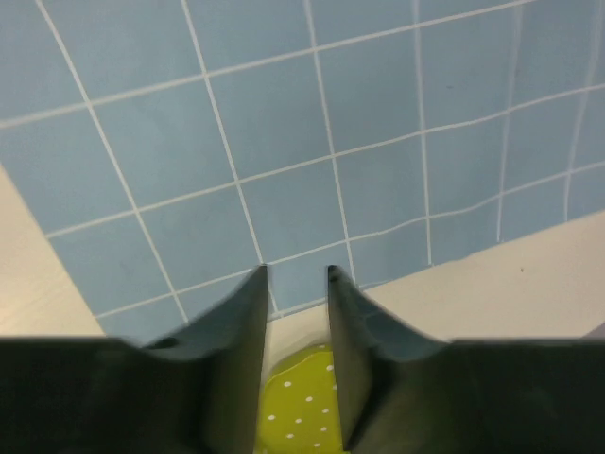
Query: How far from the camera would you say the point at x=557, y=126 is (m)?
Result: I'd say 0.349 m.
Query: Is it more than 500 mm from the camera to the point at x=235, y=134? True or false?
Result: false
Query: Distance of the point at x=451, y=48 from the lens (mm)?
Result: Around 293 mm.
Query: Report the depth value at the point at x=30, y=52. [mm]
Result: Its depth is about 229 mm.
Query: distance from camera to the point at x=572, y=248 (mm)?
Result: Depth: 427 mm.
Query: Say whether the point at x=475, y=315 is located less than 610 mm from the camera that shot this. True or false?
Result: true
